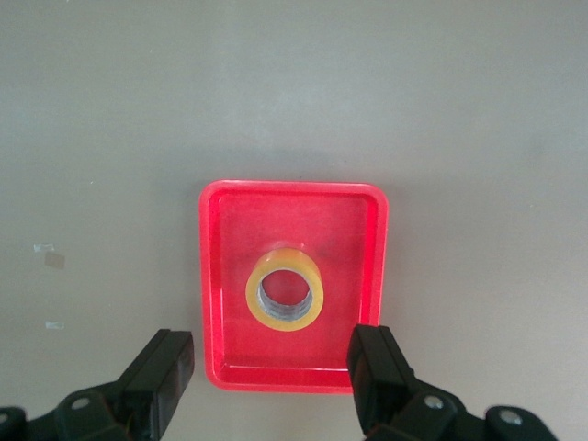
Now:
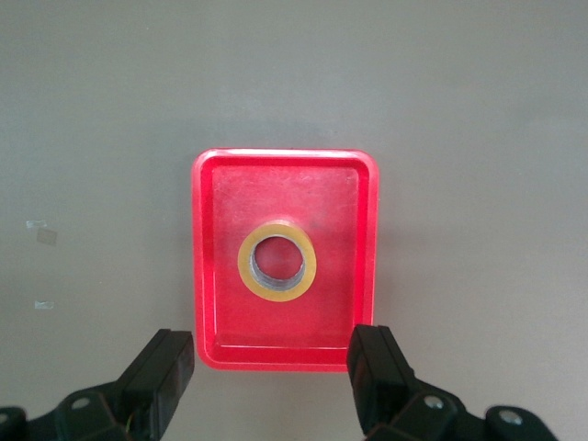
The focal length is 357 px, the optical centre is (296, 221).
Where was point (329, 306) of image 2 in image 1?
[335, 331]
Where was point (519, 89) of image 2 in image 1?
[536, 120]
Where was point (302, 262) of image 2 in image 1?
[310, 294]
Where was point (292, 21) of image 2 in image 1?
[302, 45]
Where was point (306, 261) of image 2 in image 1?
[313, 293]
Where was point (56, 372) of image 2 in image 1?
[68, 388]
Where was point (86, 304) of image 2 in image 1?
[96, 326]
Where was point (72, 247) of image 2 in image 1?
[80, 271]
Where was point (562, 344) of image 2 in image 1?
[564, 371]
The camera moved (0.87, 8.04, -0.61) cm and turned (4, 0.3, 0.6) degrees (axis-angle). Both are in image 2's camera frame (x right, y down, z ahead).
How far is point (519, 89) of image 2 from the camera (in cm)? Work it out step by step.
In image 1: (536, 120)
Lens distortion: small
Without the rotation = (536, 120) rotated by (-4, -0.3, -0.6) degrees = (528, 144)
Parallax in y = 144 - 89 = 55 px
Pixels from centre = 144 - 221 = -77 px
Depth = (focal length · move down - pixels from centre · move ahead) / parallax = (357 · 8.04 - (-77) · (-0.61)) / 55 = (2870.28 - 46.97) / 55 = 2823.31 / 55 = 51.3 cm
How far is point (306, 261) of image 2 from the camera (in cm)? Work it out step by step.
In image 1: (313, 293)
Lens distortion: small
Without the rotation = (313, 293) rotated by (-4, -0.3, -0.6) degrees = (312, 319)
Parallax in y = 319 - 261 = 58 px
Pixels from centre = 319 - 221 = 98 px
Depth = (focal length · move down - pixels from centre · move ahead) / parallax = (357 · 8.04 - 98 · (-0.61)) / 58 = (2870.28 - (-59.78)) / 58 = 2930.06 / 58 = 50.5 cm
